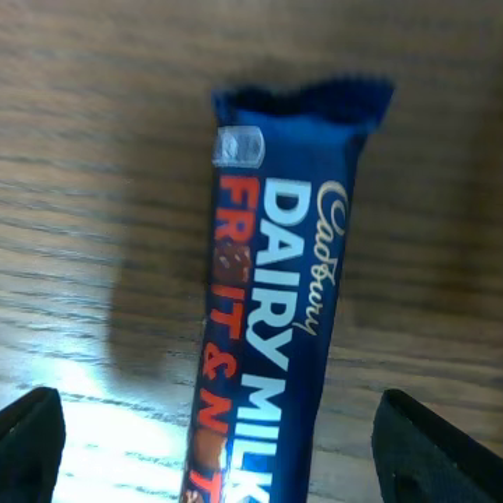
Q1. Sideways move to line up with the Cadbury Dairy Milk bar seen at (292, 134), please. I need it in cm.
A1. right: 1.7 centimetres

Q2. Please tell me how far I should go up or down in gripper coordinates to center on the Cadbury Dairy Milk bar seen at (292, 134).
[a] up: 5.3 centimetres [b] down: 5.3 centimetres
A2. [a] up: 5.3 centimetres

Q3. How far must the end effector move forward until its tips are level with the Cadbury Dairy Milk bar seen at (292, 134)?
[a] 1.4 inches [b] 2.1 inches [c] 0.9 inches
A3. [c] 0.9 inches

